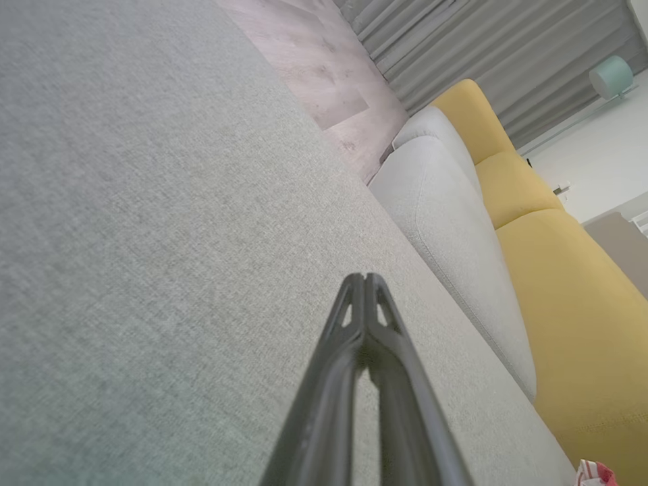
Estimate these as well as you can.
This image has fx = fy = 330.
Input: Farther one, the surface at (468, 61) or the surface at (125, 445)?
Output: surface at (468, 61)
Input: Seen from the camera, which is farther off, the surface at (575, 248) or the surface at (526, 208)?
Output: surface at (526, 208)
Input: Is the surface at (462, 102) nearer than 400cm to the camera or not? (yes/no)
Output: yes
Input: Could you figure out which of the surface at (207, 132) and the surface at (369, 111) is farther away?
Output: surface at (369, 111)
Input: Distance, the surface at (468, 61) to the surface at (369, 111) (cm)?
Output: 166
